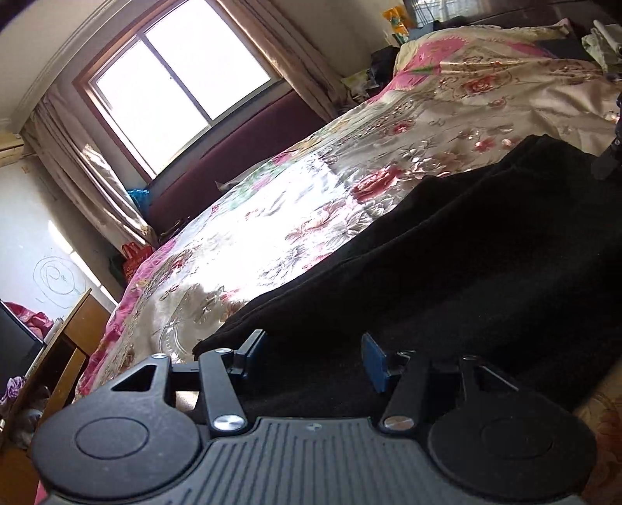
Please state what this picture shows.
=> The picture shows a bedroom, viewed at a tilt from behind a black gripper, with a black cloth lying across a bed.
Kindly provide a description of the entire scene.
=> A bed with a shiny floral cover fills much of the view, and a large black cloth is spread over part of it. Behind the bed are a bright window with light-coloured curtains and a maroon panel, while wooden furniture stands at the left. The black gripper occupies the bottom of the image.
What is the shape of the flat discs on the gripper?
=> They are round.
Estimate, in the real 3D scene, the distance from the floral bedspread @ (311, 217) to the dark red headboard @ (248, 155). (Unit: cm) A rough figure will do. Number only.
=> 181
